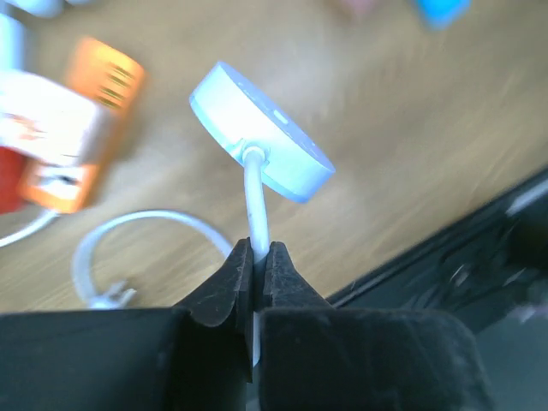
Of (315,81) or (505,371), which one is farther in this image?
(505,371)

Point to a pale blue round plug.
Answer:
(261, 132)

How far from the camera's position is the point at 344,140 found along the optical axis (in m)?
0.379

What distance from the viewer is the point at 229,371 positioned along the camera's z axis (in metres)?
0.062

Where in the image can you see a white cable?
(255,201)

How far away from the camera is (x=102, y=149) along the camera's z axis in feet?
0.992

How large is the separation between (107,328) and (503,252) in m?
0.478

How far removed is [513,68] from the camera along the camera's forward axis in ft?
1.296

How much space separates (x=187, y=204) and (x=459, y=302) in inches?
13.99

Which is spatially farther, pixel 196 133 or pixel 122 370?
pixel 196 133

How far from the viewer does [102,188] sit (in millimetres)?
350

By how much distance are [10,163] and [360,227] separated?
0.349m

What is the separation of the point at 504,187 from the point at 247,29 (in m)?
0.359

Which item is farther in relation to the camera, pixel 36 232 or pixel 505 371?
pixel 505 371

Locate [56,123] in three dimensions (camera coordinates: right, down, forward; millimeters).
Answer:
(-169, -66, 254)

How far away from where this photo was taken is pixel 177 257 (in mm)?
369

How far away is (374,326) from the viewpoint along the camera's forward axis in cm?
3.3

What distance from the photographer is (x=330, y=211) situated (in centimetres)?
38.7

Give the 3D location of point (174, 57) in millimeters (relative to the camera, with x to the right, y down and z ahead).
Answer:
(-106, -158, 344)
